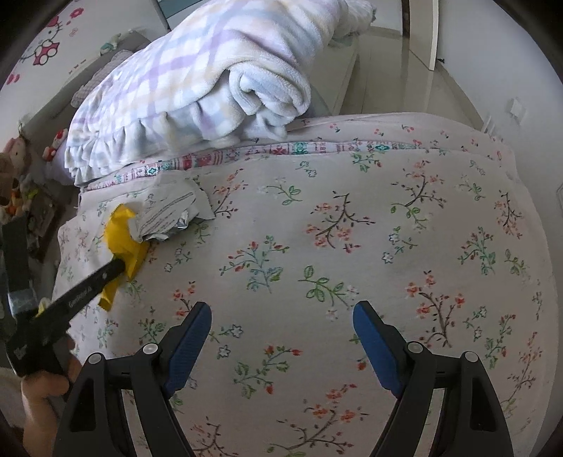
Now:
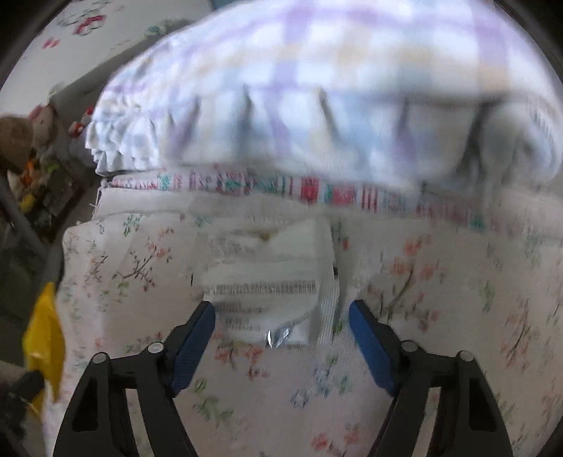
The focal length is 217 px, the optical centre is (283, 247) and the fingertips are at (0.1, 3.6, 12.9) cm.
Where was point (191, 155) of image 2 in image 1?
[123, 161]
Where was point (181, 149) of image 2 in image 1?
[119, 158]
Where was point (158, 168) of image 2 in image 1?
[114, 171]
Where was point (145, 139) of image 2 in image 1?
[104, 154]
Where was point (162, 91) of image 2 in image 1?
[108, 123]
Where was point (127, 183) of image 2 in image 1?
[98, 185]
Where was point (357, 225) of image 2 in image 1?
[207, 174]
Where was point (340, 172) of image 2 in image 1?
[189, 147]
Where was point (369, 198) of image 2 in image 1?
[218, 156]
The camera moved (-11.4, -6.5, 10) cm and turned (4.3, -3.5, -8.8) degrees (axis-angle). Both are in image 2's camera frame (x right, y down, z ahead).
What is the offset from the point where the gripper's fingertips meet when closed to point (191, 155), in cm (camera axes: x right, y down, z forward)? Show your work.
Same point in image 1: (123, 161)
Lens distortion: too large to triangulate
Depth by eye: about 14.0 cm
Right of the camera: about -6.8 cm
Down from the camera: about -6.8 cm
Offset = (right, down, depth) - fingertips = (-6.8, -6.8, 14.0) - (0.1, 3.6, 12.9) = (-6.9, -10.4, 1.1) cm
Between the fingers? no
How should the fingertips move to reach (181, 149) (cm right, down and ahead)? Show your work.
Same point in image 1: (119, 158)
Lens distortion: too large to triangulate
Depth by eye: about 14.2 cm
Right of the camera: about -7.9 cm
Down from the camera: about -7.5 cm
Offset = (right, down, depth) - fingertips = (-7.9, -7.5, 14.2) - (0.1, 3.6, 12.9) = (-8.0, -11.1, 1.3) cm
Between the fingers? no
